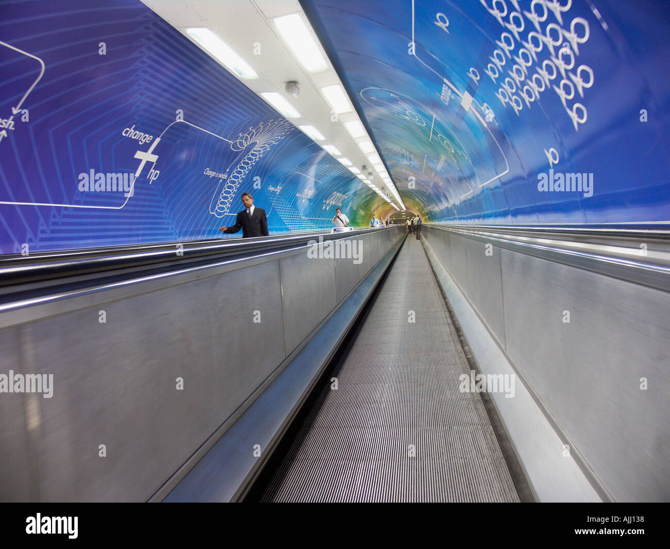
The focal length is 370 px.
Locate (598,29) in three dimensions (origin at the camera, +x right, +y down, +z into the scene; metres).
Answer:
(2.13, -1.99, 3.04)

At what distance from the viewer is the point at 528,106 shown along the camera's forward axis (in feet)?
16.2

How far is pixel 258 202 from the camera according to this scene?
1480 cm

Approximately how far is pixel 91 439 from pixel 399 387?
2.60 metres

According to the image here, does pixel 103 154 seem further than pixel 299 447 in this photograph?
Yes

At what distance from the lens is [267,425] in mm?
2543

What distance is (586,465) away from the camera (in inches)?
66.7

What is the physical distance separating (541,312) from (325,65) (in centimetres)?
675

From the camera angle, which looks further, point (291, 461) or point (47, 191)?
point (47, 191)

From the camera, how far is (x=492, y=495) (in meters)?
2.01

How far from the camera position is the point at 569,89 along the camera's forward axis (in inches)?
149

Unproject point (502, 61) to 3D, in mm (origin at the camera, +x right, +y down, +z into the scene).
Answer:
(2167, -2764, 4852)

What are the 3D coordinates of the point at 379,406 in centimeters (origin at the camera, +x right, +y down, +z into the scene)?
(37, 110, 313)

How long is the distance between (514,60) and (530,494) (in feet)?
15.5

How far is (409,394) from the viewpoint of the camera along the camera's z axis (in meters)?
3.33

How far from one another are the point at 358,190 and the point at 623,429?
28.1m

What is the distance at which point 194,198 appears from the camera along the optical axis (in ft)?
35.8

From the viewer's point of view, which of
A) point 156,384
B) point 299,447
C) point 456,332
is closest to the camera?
point 156,384

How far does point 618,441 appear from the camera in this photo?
143cm

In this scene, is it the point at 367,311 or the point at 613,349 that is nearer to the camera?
the point at 613,349

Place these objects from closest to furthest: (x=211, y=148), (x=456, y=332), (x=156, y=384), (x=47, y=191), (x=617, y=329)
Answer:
1. (x=617, y=329)
2. (x=156, y=384)
3. (x=456, y=332)
4. (x=47, y=191)
5. (x=211, y=148)

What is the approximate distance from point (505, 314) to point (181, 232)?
30.9 feet

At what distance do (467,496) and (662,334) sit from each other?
1338 millimetres
